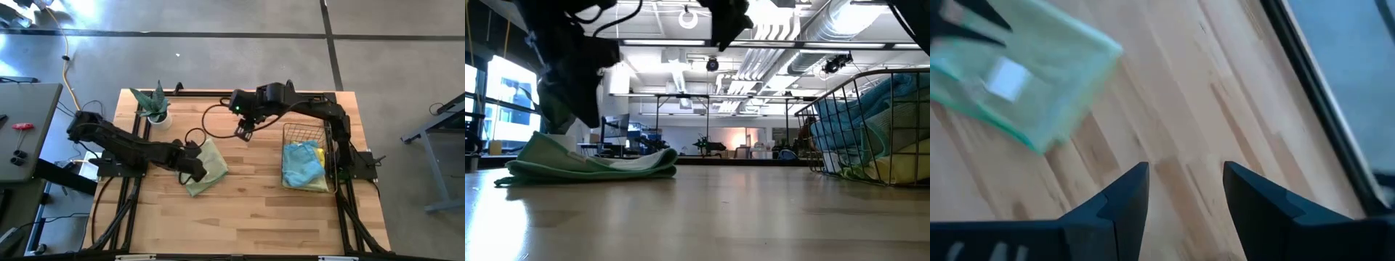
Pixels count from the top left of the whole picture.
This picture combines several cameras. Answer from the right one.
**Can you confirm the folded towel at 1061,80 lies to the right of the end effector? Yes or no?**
No

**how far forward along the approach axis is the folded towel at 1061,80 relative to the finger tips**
24.8 centimeters

